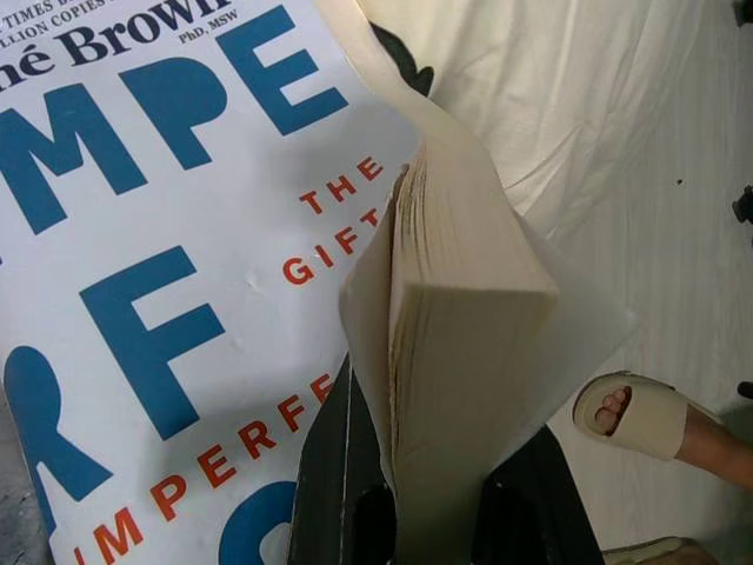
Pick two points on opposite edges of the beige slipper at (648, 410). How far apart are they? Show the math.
Physical span ≈ 10.3 cm
Opposite edges: (634, 450), (658, 383)
Span in the image = √((658 − 634)² + (450 − 383)²) = 71 px
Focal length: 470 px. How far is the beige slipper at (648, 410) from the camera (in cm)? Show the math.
Depth = focal length × physical span / span in the image = 470 × 10.3 / 71 = 68.2 cm
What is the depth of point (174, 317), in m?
0.112
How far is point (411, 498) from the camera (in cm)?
6.4
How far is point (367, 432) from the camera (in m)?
0.065
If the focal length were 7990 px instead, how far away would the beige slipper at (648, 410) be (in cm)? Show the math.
Depth = focal length × physical span / span in the image = 7990 × 10.3 / 71 = 1159.1 cm
